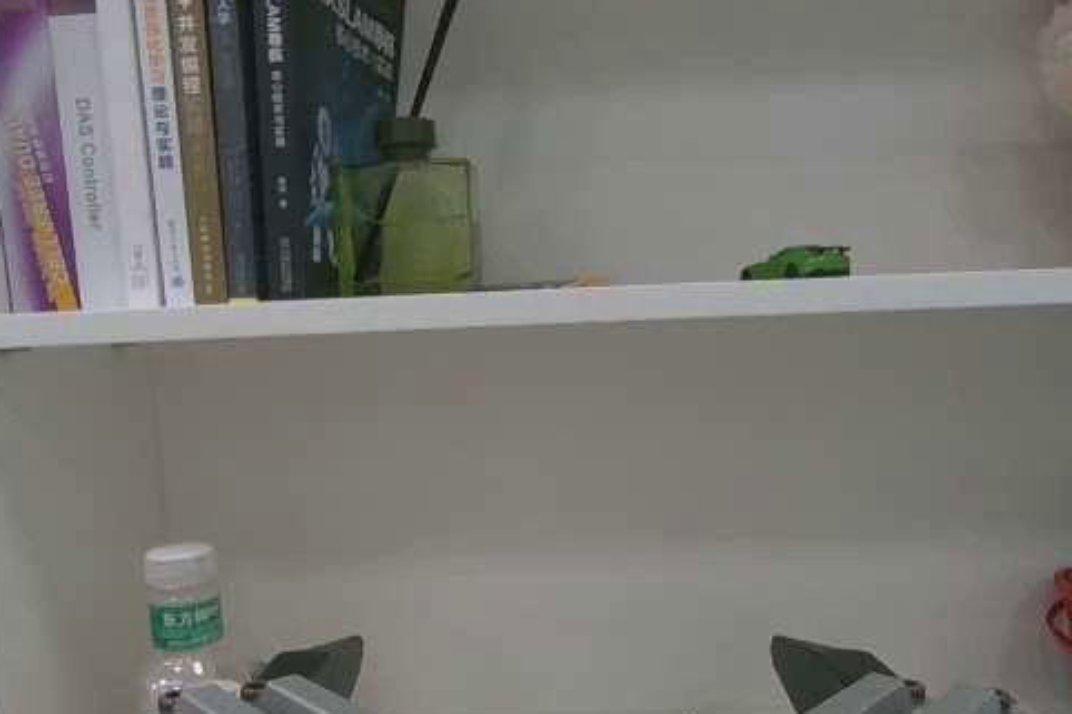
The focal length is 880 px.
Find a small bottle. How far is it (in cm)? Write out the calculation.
Pixel: (181, 572)
Endpoints: (153, 629), (224, 630)
Apparent size = sqrt((224 - 153)^2 + (630 - 629)^2) = 71 px
Real size ≈ 4.0 cm
Distance from the camera = focal length * real size / apparent size = 880 * 4.0 / 71 = 49.6 cm
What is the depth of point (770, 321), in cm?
69.2
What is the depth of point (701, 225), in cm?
68.3
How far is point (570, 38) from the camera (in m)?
0.665
